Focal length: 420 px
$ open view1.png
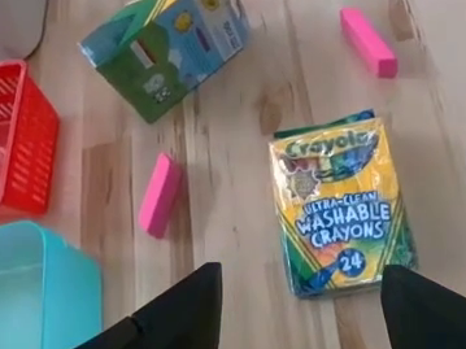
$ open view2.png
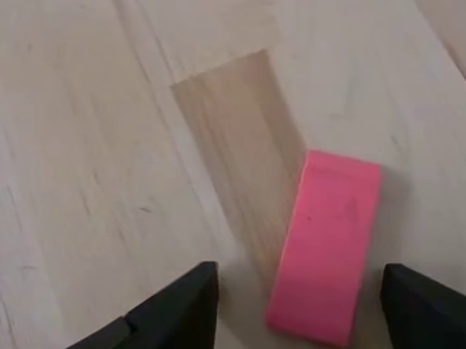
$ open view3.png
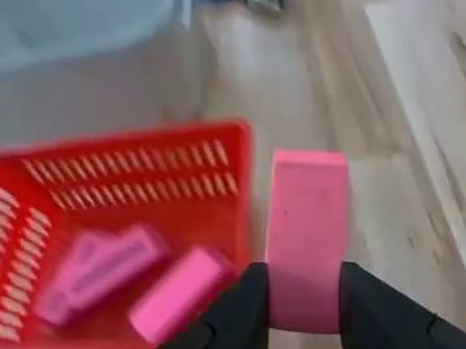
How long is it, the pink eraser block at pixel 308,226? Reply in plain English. The length of the pink eraser block at pixel 308,226 is about 4.7 centimeters.
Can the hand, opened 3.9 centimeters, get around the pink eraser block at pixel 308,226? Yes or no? yes
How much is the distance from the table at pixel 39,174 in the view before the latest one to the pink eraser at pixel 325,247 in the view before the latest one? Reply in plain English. As the crow flies, the table at pixel 39,174 in the view before the latest one to the pink eraser at pixel 325,247 in the view before the latest one is 7.9 centimeters.
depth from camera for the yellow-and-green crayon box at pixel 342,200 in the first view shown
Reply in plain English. The yellow-and-green crayon box at pixel 342,200 in the first view shown sits 24.3 centimeters from the camera.
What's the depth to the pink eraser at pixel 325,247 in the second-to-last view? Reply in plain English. The pink eraser at pixel 325,247 in the second-to-last view sits 10.5 centimeters from the camera.
